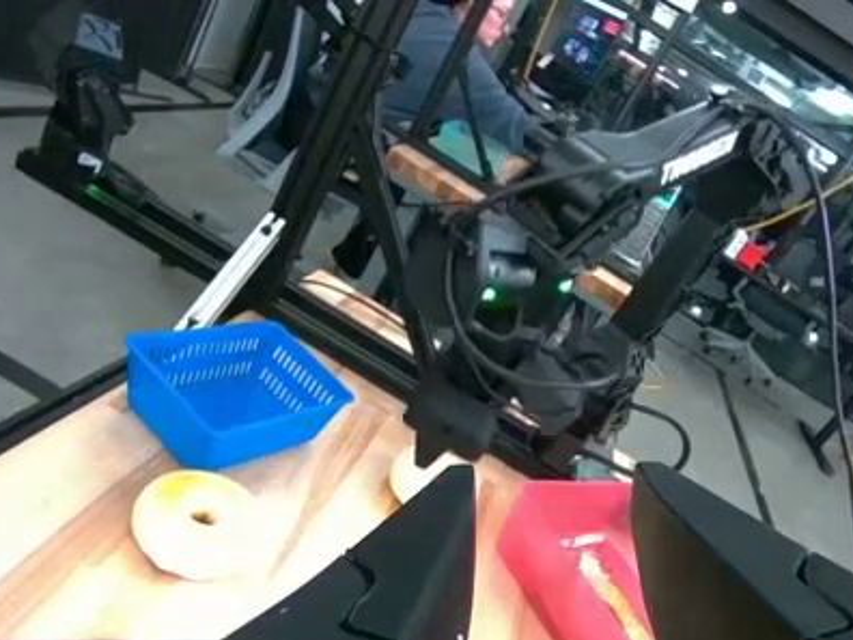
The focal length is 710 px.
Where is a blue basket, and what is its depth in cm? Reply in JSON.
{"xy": [235, 397], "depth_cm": 61.5}
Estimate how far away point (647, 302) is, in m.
0.674
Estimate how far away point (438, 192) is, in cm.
178.8
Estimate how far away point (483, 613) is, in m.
0.565
